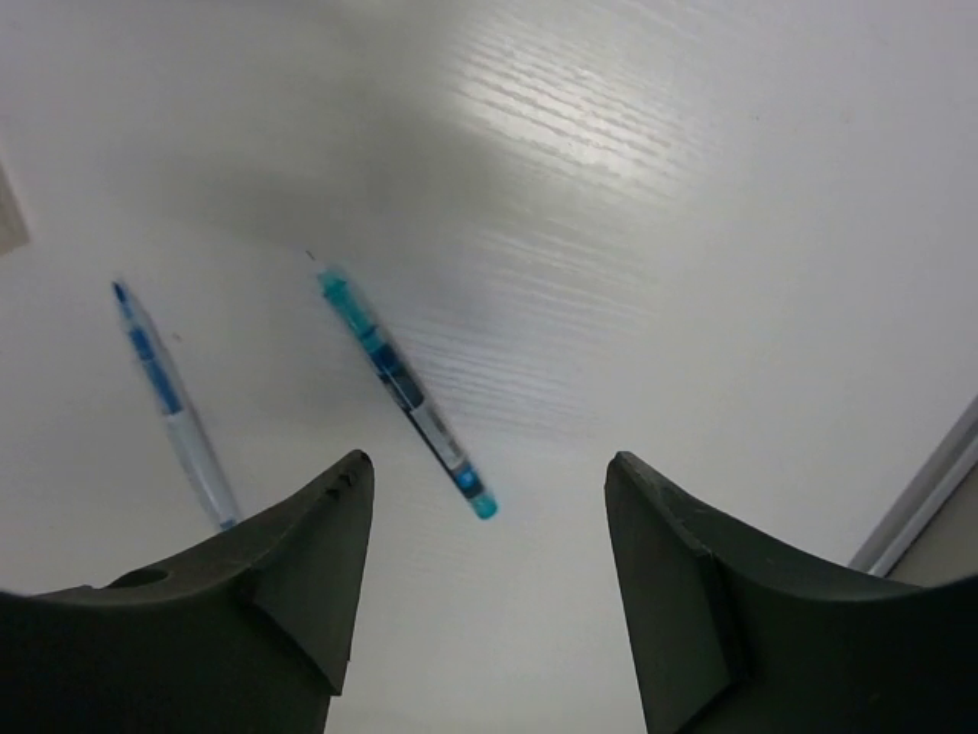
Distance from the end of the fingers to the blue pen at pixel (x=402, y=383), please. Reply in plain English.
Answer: The distance from the fingertips to the blue pen at pixel (x=402, y=383) is 6.9 cm.
